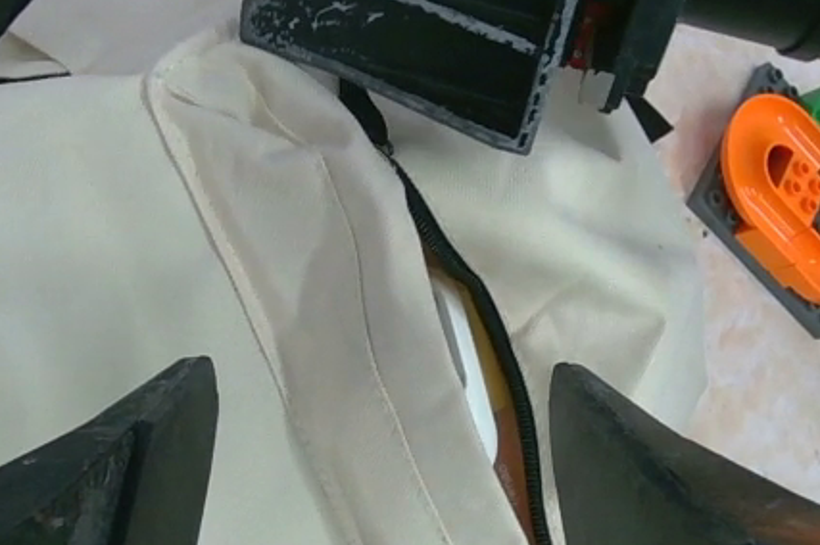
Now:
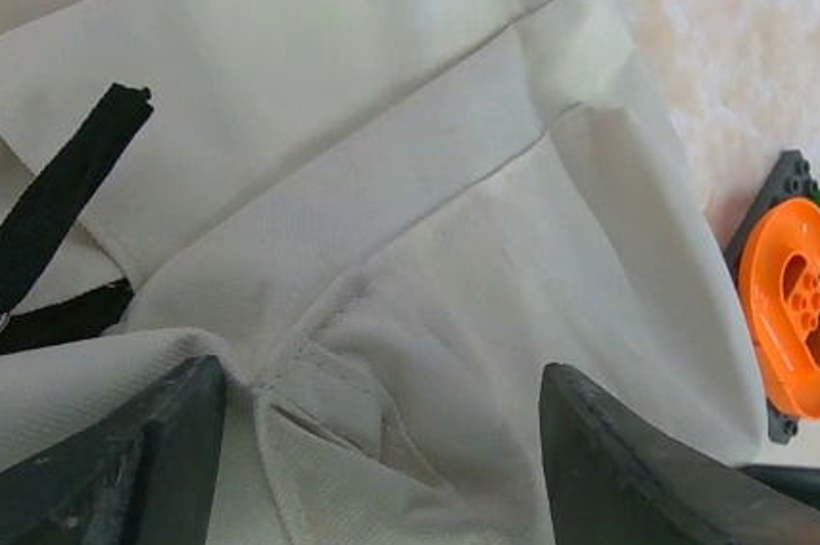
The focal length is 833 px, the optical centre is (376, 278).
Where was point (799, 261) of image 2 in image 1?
[784, 151]
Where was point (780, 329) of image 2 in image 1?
[776, 212]
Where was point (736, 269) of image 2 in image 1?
[720, 167]
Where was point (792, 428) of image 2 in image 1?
out of view
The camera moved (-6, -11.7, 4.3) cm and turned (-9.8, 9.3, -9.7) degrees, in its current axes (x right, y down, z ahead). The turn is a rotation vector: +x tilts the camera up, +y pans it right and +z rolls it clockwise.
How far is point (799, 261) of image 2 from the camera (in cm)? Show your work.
Same point in image 1: (784, 151)
Lens distortion: small
Corrected for the turn = (784, 151) rotated by (9.8, -9.3, 9.7) degrees = (665, 72)
Parallax in y = 72 - 261 = -189 px
Pixels from centre = 72 - 278 = -206 px
Depth = (focal length × move down - pixels from centre × move ahead) / parallax = (833 × (-11.7) - (-206) × 4.3) / (-189) = (-9746.1 - (-885.8)) / (-189) = -8860.3 / (-189) = 46.9 cm
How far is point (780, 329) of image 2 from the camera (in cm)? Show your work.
Same point in image 1: (776, 212)
Lens distortion: small
Corrected for the turn = (776, 212) rotated by (9.8, -9.3, 9.7) degrees = (644, 130)
Parallax in y = 130 - 329 = -199 px
Pixels from centre = 130 - 278 = -148 px
Depth = (focal length × move down - pixels from centre × move ahead) / parallax = (833 × (-11.7) - (-148) × 4.3) / (-199) = (-9746.1 - (-636.4)) / (-199) = -9109.7 / (-199) = 45.8 cm
